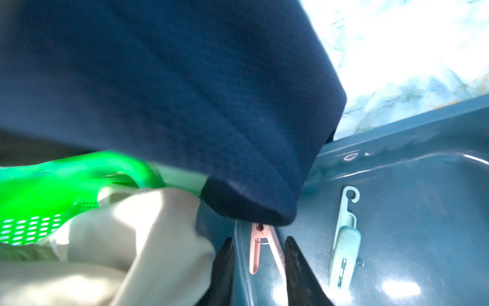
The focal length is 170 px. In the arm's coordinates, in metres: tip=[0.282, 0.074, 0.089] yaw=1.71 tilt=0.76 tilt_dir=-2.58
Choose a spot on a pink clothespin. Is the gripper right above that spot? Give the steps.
Pink clothespin: at (262, 231)
Going straight down, the gripper lands at: (283, 224)
Gap right in the picture: about -0.018 m
Gap up in the picture: about -0.005 m
Picture right, in the arm's axes = (cos(yaw), sin(yaw)) = (cos(1.71), sin(1.71)) = (-0.139, 0.990)
Picture up, in the arm's axes = (-sin(yaw), cos(yaw)) = (-0.990, -0.139)
Move = gap right * picture right + gap up * picture up = -0.018 * (-0.139, 0.990) + (-0.005) * (-0.990, -0.139) = (0.007, -0.017) m
Goal = tip + move = (0.282, 0.074) + (0.007, -0.017) = (0.289, 0.057) m
Length of the move = sqrt(0.007^2 + (-0.017)^2) = 0.018 m
Lined up (within 0.02 m)? 0.018 < 0.02, so yes
